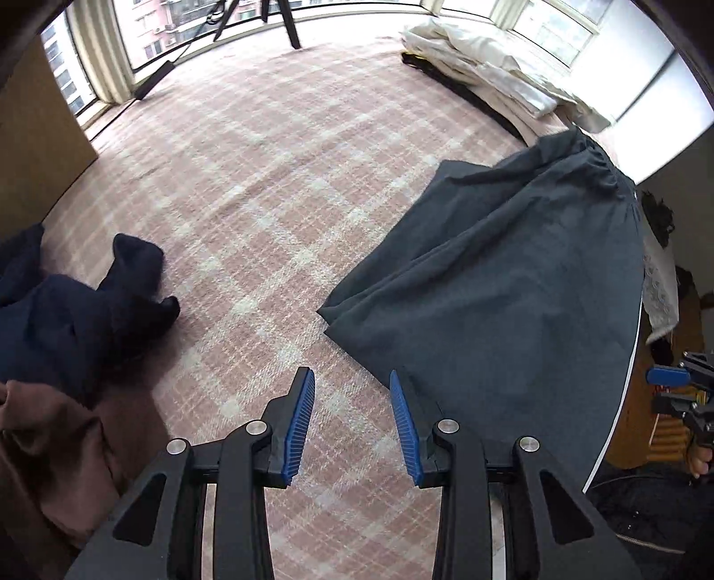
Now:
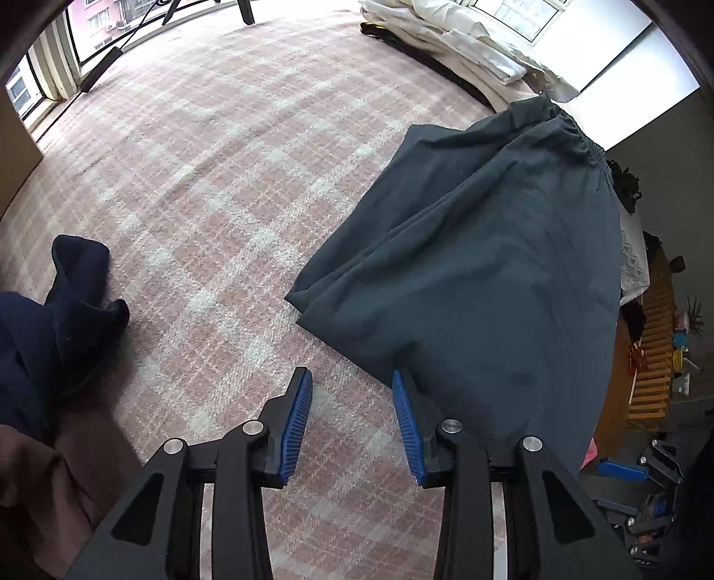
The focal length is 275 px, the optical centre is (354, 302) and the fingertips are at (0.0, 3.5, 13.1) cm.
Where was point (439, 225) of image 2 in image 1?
[457, 257]
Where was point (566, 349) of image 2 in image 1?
[575, 380]
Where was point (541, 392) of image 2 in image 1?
[548, 418]
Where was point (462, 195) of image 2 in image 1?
[482, 229]
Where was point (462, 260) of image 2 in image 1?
[477, 290]
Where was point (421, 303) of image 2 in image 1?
[438, 326]
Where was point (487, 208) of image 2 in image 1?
[506, 242]
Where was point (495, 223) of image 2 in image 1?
[511, 256]
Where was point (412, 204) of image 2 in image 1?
[436, 236]
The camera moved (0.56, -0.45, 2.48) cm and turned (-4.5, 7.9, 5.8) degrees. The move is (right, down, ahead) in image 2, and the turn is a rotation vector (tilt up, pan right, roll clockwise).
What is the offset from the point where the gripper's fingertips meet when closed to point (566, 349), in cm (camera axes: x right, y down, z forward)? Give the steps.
Match in image 1: (575, 380)
Lens distortion: too large to triangulate
Depth by eye ≈ 15.1 cm
Right of the camera ≈ 15.2 cm
Down from the camera ≈ 3.3 cm
Offset = (right, down, depth) - fingertips = (15.2, 3.3, 15.1) - (0.0, 3.5, 13.1) = (15.2, -0.2, 2.0) cm
If I closed now, would that point be between the fingertips? no
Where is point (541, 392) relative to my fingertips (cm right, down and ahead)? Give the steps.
Match in image 1: (548, 418)
Lens distortion: too large to triangulate
Depth by eye ≈ 14.3 cm
Right of the camera ≈ 12.3 cm
Down from the camera ≈ 5.9 cm
Offset = (right, down, depth) - fingertips = (12.3, 5.9, 14.3) - (0.0, 3.5, 13.1) = (12.3, 2.4, 1.2) cm
If I closed now, would that point be between the fingertips? no
